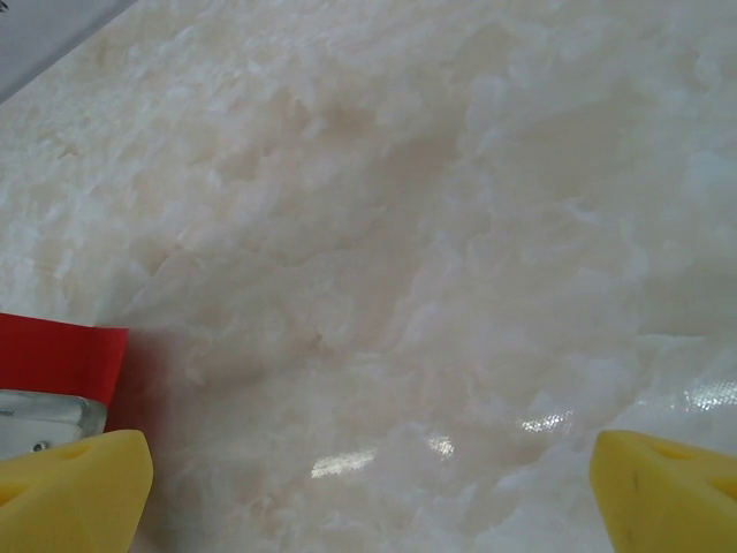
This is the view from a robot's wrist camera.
### I'm wondering how far the surface at (x=74, y=197) is from the surface at (x=358, y=257). (Unit: cm)
27.3 cm

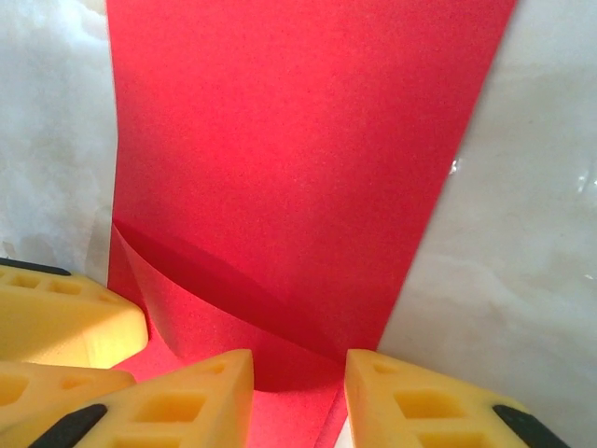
### I'm wondering how far the surface at (x=66, y=87) is from the surface at (x=226, y=20). (Unit: cm)
6.7 cm

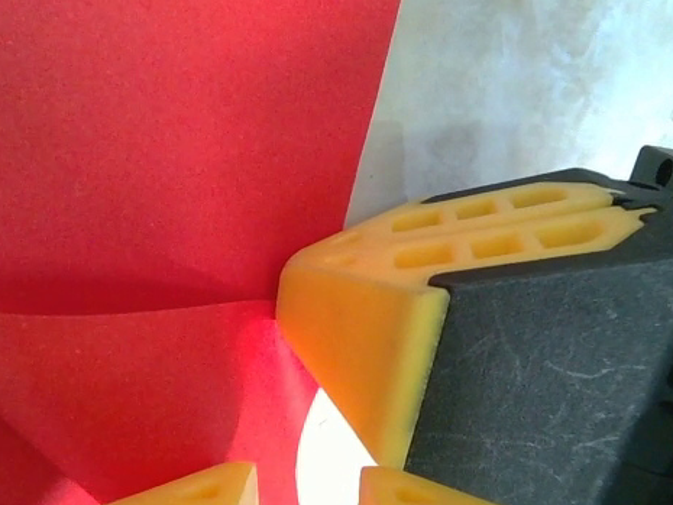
### I'm wondering how far the surface at (x=630, y=489) is from the surface at (x=307, y=96). (Unit: cm)
8.6 cm

